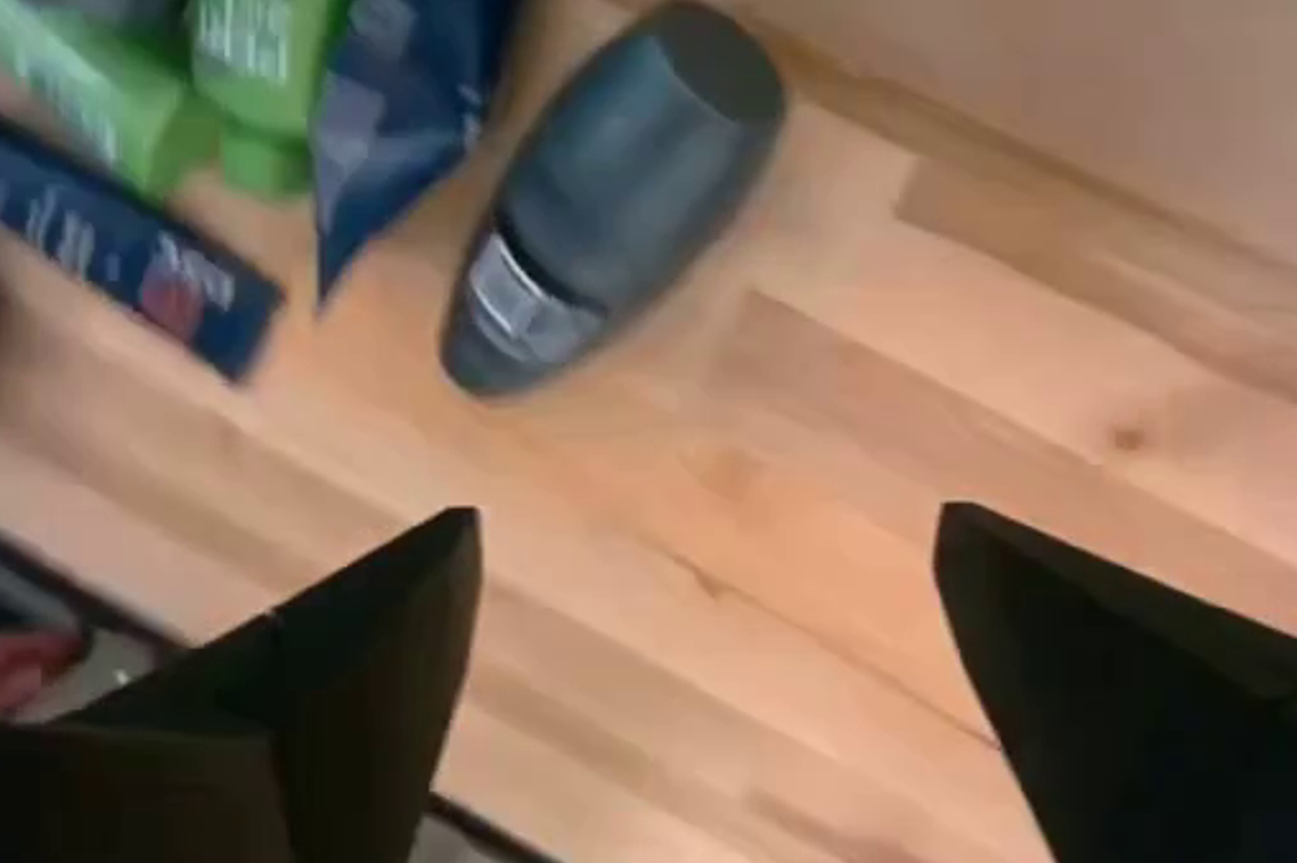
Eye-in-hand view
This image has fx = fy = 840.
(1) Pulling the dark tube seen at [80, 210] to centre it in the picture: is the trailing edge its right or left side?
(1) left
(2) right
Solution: (1)
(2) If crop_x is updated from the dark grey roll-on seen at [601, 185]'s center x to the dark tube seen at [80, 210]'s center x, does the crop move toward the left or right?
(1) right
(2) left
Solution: (2)
